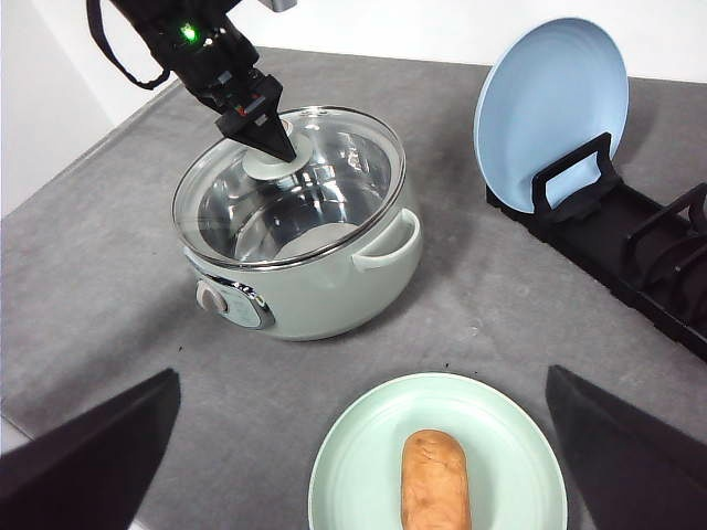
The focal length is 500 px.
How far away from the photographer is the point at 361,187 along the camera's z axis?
1.924 ft

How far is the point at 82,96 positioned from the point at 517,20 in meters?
1.318

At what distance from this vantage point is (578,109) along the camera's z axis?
1.839 ft

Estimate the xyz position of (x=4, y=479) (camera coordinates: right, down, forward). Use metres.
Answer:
(-0.050, 0.030, 0.069)

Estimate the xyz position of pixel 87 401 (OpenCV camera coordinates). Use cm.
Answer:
(-30.1, 15.1, 54.9)

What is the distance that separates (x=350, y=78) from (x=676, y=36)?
1.607ft

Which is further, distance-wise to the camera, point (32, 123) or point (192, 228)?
point (32, 123)

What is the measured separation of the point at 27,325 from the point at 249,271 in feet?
1.295

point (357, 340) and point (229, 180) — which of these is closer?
point (357, 340)

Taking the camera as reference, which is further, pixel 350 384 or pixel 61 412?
pixel 61 412

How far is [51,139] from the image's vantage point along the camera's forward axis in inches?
57.30

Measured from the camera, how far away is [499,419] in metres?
0.429

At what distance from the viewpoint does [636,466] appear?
0.082m

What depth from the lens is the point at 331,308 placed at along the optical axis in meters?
0.473

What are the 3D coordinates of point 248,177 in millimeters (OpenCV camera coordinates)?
(-134, -101, 584)

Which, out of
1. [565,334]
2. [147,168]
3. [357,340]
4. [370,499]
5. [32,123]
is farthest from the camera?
[32,123]

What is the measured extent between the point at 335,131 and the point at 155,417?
0.499 meters

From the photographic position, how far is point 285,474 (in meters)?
0.451

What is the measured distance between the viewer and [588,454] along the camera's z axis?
0.095m

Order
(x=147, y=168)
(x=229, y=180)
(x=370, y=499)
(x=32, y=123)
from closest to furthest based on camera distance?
(x=370, y=499) < (x=229, y=180) < (x=147, y=168) < (x=32, y=123)

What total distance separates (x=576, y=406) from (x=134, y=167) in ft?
2.869

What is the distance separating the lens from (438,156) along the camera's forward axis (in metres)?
0.695

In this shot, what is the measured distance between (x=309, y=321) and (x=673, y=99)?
569mm
